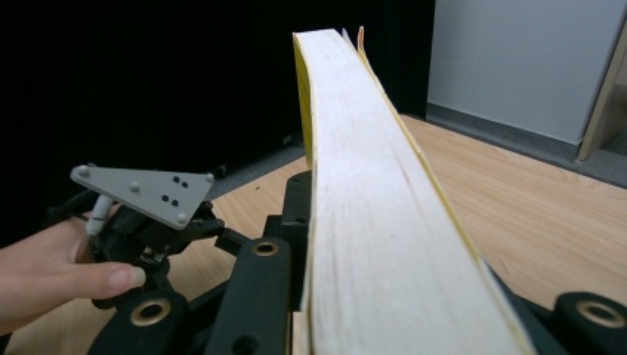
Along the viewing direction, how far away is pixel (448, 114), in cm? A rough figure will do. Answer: Around 167 cm.
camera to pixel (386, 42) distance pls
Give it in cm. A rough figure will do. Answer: Roughly 138 cm.
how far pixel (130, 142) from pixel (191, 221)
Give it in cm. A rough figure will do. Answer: Around 111 cm, point to point.
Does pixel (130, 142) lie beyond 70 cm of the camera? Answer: yes
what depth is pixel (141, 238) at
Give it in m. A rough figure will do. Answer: It's about 0.23 m away.
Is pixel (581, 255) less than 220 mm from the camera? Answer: no
